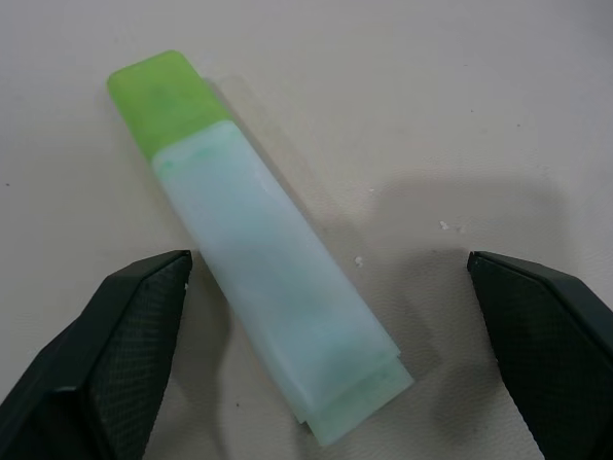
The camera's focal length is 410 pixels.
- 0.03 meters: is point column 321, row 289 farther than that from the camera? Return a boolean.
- true
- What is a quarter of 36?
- A quarter of 36 is 9.
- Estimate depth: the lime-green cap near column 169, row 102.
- approximately 0.106 meters
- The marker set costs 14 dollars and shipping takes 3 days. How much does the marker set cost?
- The marker set costs 14 dollars.
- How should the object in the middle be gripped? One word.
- Gently
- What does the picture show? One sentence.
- A pale, bluish-white stick with a lime-green end lies on a light surface between two black gripper fingers.
